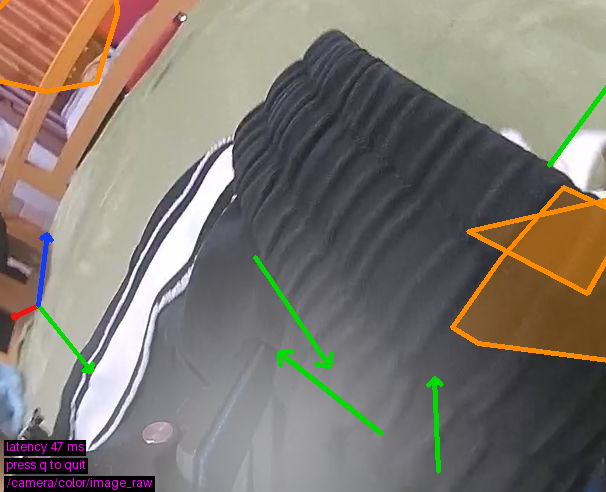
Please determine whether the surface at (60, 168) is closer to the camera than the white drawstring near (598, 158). Nope
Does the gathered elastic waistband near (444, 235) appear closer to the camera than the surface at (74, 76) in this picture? Yep
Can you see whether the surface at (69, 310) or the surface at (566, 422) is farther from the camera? The surface at (69, 310)
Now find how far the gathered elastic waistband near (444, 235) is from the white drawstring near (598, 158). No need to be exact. 0.06 meters
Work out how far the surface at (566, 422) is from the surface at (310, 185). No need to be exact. 0.07 meters
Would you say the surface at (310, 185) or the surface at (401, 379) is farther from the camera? The surface at (310, 185)
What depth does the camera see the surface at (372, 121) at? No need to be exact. 0.09 meters
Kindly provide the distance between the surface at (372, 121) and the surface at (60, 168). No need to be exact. 1.26 meters
